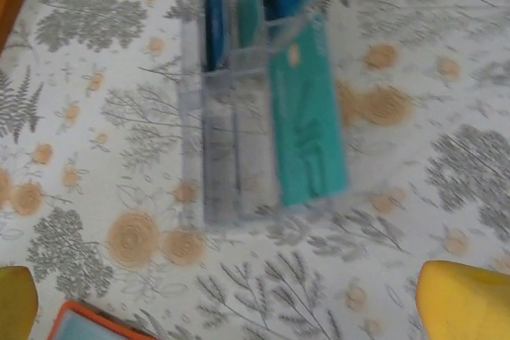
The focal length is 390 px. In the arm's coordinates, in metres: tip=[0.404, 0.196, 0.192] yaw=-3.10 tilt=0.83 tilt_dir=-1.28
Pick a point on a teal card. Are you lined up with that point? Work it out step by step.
Teal card: pixel (307, 122)
Spot straight below the gripper: (295, 280)
Error right in the picture ≈ 0.021 m
Error up in the picture ≈ 0.070 m
Picture right, in the arm's axes = (cos(yaw), sin(yaw)) = (cos(-3.10), sin(-3.10)) = (-0.999, -0.042)
Picture up, in the arm's axes = (-sin(yaw), cos(yaw)) = (0.042, -0.999)
Move = error right × picture right + error up × picture up = 0.021 × (-0.999, -0.042) + 0.070 × (0.042, -0.999) = (-0.018, -0.071) m
Goal = tip + move = (0.404, 0.196) + (-0.018, -0.071) = (0.386, 0.125) m
Length of the move = √((-0.018)² + (-0.071)²) = 0.073 m
Lined up (within 0.02 m)? 0.073 ≥ 0.02, so no
